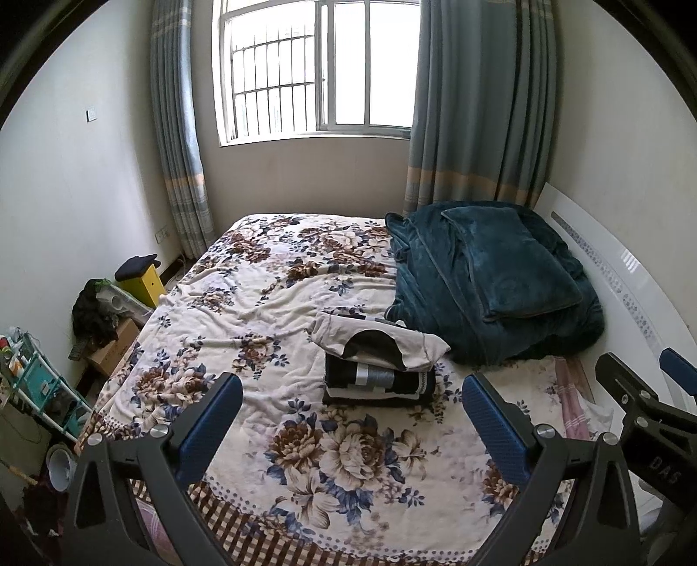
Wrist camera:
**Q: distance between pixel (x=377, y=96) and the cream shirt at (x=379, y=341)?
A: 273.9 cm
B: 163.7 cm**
B

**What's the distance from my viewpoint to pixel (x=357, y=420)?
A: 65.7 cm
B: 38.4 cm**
A

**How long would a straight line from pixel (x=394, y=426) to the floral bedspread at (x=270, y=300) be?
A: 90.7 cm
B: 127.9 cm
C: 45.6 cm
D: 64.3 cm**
D

